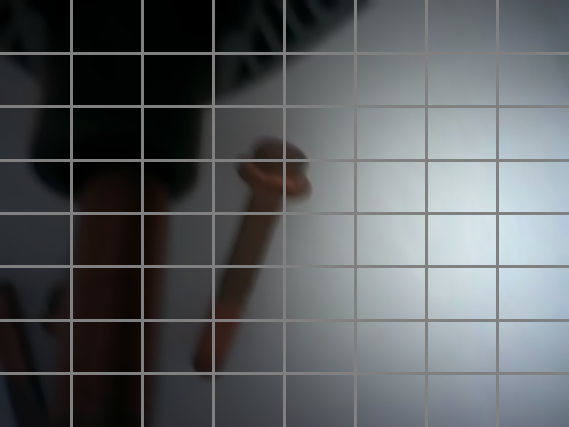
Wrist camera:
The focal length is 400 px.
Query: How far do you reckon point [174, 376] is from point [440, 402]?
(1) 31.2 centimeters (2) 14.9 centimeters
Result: 2
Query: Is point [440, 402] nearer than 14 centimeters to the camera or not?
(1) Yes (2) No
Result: 2
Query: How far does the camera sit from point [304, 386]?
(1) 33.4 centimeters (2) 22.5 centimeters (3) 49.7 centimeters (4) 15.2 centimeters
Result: 2
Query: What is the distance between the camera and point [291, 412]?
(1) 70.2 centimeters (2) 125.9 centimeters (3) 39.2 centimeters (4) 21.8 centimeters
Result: 4
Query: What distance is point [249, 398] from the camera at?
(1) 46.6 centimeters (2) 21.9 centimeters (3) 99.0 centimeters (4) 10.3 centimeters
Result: 2
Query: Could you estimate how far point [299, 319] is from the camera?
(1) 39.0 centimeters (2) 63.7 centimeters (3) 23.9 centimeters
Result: 3
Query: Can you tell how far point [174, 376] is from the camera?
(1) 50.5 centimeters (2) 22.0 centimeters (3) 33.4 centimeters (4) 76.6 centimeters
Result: 2
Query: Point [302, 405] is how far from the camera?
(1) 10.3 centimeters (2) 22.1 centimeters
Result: 2
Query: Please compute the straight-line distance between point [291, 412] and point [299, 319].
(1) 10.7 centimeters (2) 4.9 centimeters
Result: 2
